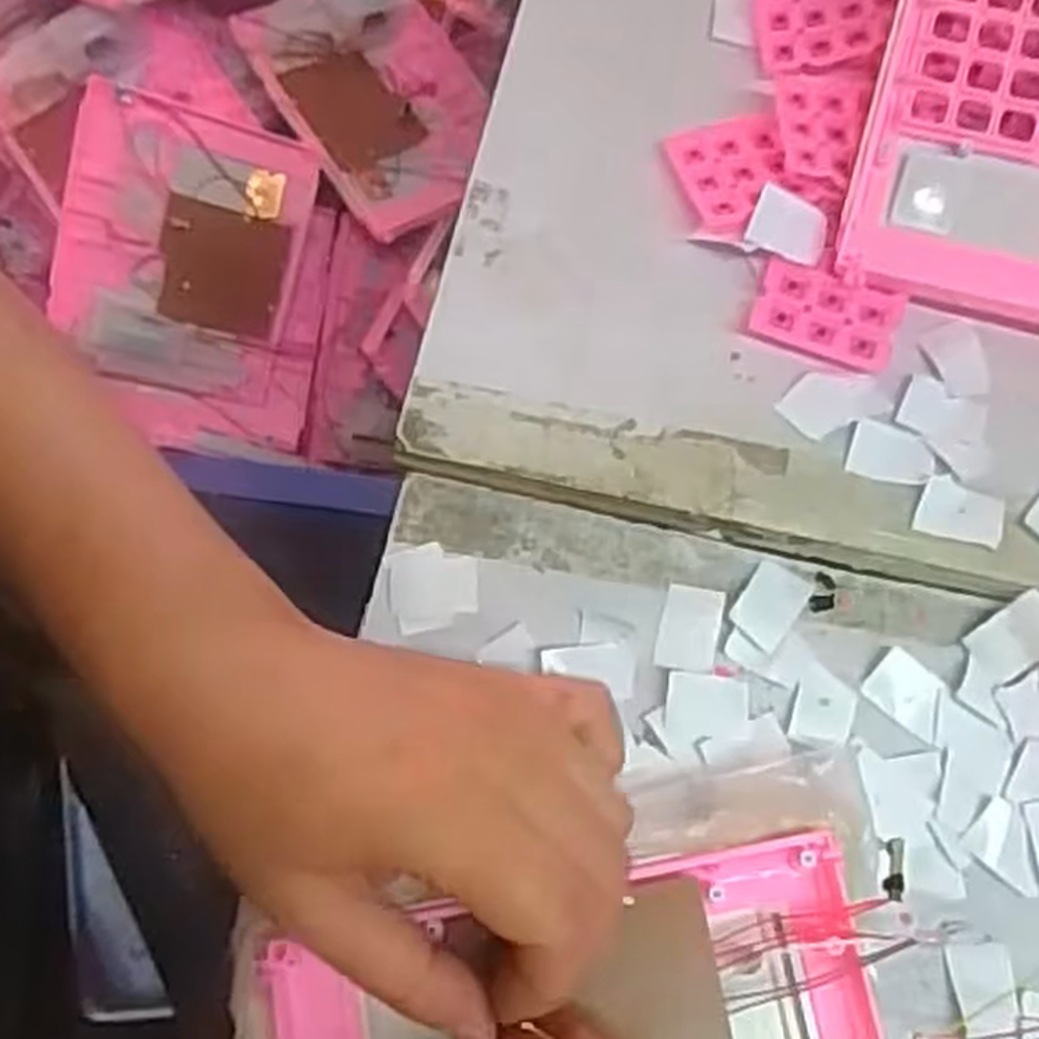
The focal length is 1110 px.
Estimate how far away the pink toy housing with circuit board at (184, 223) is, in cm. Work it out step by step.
Edge pixels: (180, 107), (180, 396)
Physical size: about 17.3 cm
Apparent size = 396 - 107 = 289 px
Depth = focal length * physical size / apparent size = 1110 * 17.3 / 289 = 66.4 cm
